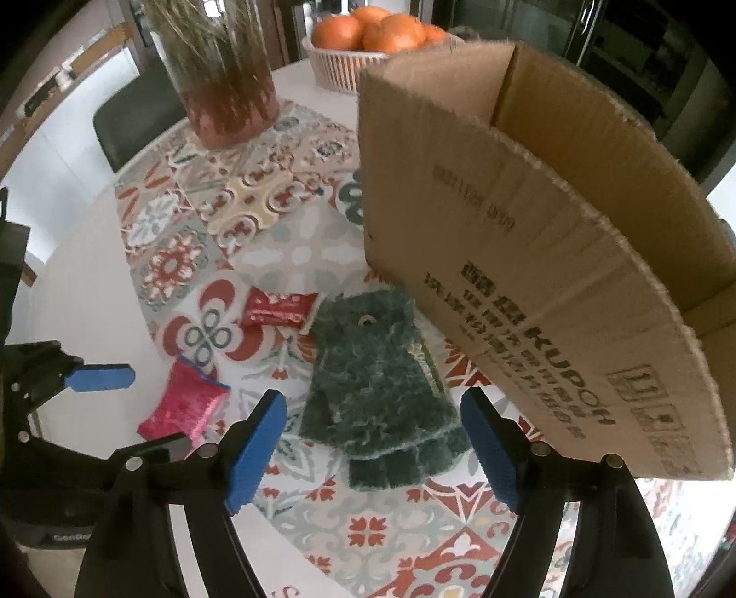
Input: I need to know which is nearer the camera, pixel column 378, row 179 or pixel column 431, row 510.
1) pixel column 378, row 179
2) pixel column 431, row 510
Output: 1
Input: What is the distance between the camera and pixel column 315, row 544?
1) 146 millimetres
2) 225 millimetres
3) 94 millimetres
Output: 1
Input: Tell me the distance from the viewpoint to pixel column 477, row 507.
1) 893 millimetres
2) 497 millimetres
3) 154 millimetres
4) 276 millimetres
Output: 3
Input: For the log: distance between pixel column 477, row 507 and pixel column 222, row 210?
1) 112 millimetres
2) 192 millimetres
3) 332 millimetres
4) 65 millimetres
Output: 3
